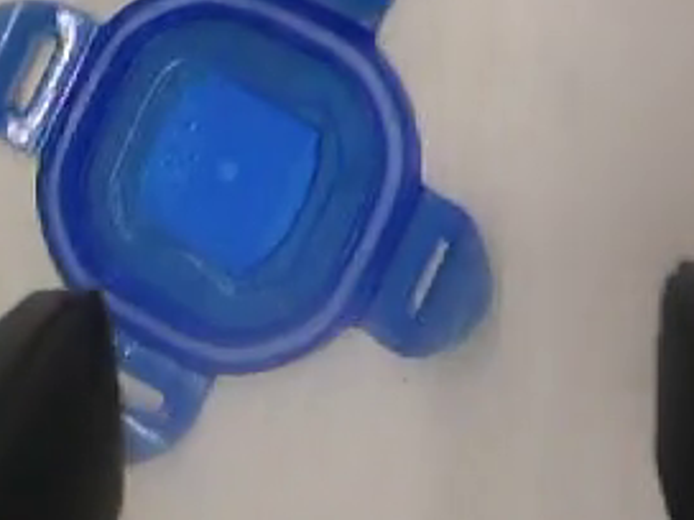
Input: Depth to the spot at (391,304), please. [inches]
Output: 10.8 in
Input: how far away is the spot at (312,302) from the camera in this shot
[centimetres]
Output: 27.6 cm
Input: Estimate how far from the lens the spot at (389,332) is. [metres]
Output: 0.275 m
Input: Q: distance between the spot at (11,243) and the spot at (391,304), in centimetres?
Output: 9.1 cm
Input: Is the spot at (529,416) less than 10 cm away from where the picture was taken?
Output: no
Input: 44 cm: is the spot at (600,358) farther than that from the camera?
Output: no
